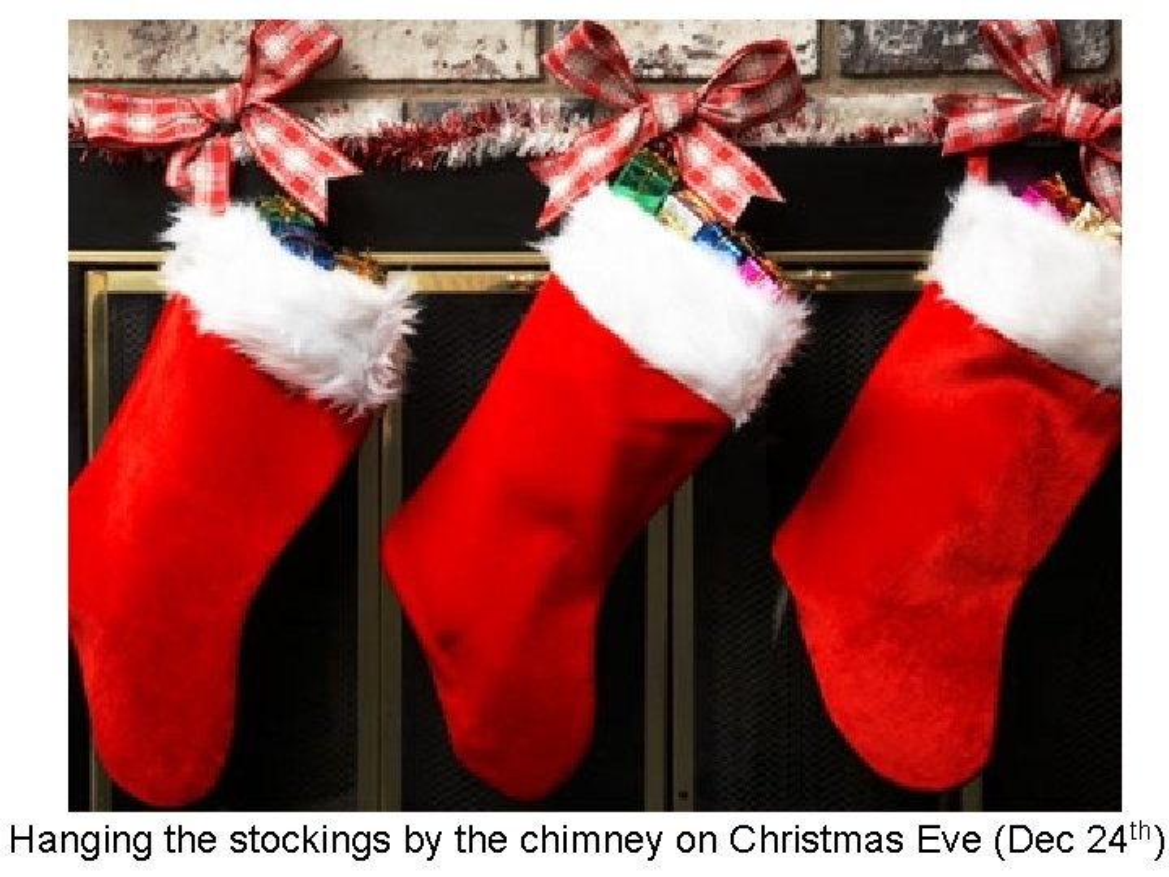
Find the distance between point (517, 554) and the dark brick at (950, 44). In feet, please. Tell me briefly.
approx 1.5 ft
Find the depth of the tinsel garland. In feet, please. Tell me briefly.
The depth is 4.2 ft.
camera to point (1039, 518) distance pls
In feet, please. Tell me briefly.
Estimated at 3.8 ft.
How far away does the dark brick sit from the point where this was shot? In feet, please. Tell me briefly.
The depth is 4.2 ft.
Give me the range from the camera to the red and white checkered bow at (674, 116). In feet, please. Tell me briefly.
I'd say 4.0 ft.
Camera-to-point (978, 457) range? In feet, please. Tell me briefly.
Depth: 3.8 ft.
